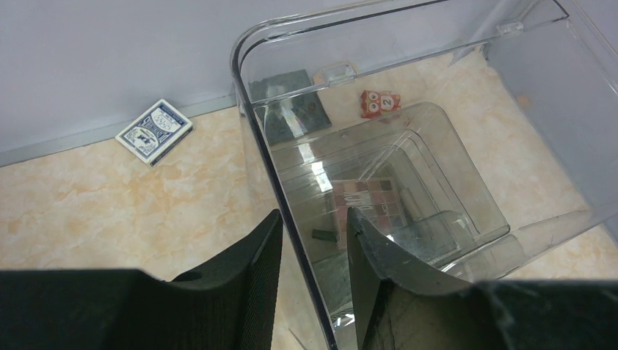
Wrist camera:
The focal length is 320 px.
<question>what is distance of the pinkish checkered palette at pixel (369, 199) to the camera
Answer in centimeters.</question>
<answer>The camera is 47.8 centimeters from the pinkish checkered palette at pixel (369, 199).</answer>
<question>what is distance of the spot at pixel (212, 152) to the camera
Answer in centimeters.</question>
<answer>The camera is 48.9 centimeters from the spot at pixel (212, 152).</answer>
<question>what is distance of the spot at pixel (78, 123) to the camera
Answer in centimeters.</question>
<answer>The camera is 47.1 centimeters from the spot at pixel (78, 123).</answer>
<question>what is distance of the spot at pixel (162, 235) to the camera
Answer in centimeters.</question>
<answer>The camera is 43.6 centimeters from the spot at pixel (162, 235).</answer>
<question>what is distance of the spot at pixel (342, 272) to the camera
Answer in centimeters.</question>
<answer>The camera is 44.1 centimeters from the spot at pixel (342, 272).</answer>
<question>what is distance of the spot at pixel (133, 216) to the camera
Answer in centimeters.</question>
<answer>The camera is 44.0 centimeters from the spot at pixel (133, 216).</answer>
